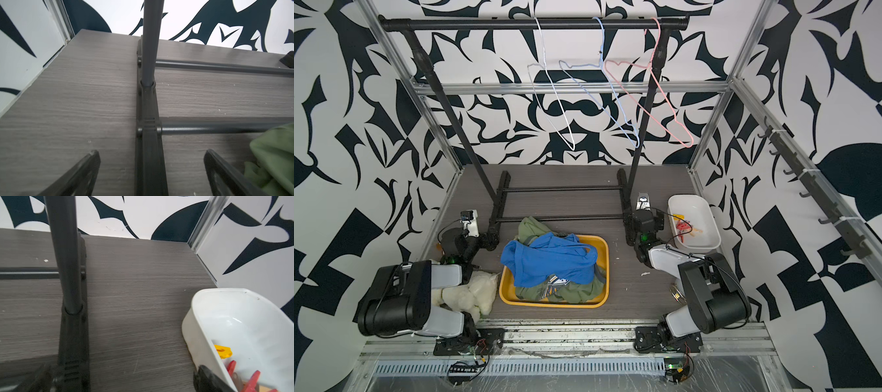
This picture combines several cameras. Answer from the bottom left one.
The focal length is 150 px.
What vertical correction in the tool frame aligns the tool tip with the clothespins at (251, 388), in mm? No need to be exact.

115 mm down

How far back from the lens is the clothespins at (251, 388), in mm? No need to be exact.

198 mm

For the next grasp on the clothespins at (251, 388), shift left or shift right?

right

